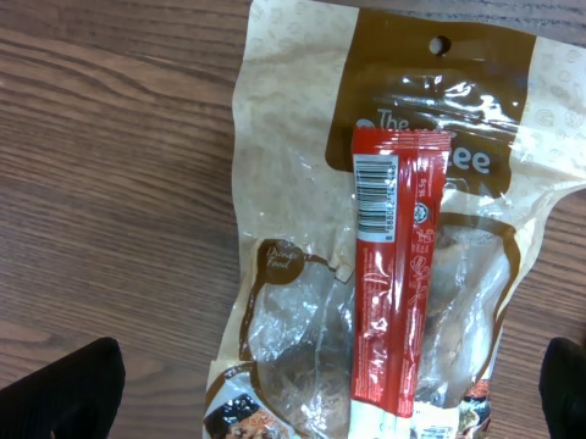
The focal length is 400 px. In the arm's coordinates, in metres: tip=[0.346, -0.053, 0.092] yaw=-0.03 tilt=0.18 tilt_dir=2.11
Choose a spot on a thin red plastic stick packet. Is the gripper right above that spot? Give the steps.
Thin red plastic stick packet: at (401, 157)
Where the gripper would land: (339, 251)
Gap right in the image ≈ 0.021 m
Gap up in the image ≈ 0.040 m
Image right, in the arm's axes = (cos(yaw), sin(yaw)) = (cos(-0.03), sin(-0.03)) = (1.000, -0.030)
Image up, in the arm's axes = (-sin(yaw), cos(yaw)) = (0.030, 1.000)
Move = gap right · image right + gap up · image up = 0.021 · (1.000, -0.030) + 0.040 · (0.030, 1.000) = (0.022, 0.039) m
New position = tip + move = (0.346, -0.053) + (0.022, 0.039) = (0.368, -0.014) m
Distance to move = √(0.022² + 0.039²) = 0.045 m
Lined up (within 0.02 m)? 0.045 ≥ 0.02, so no
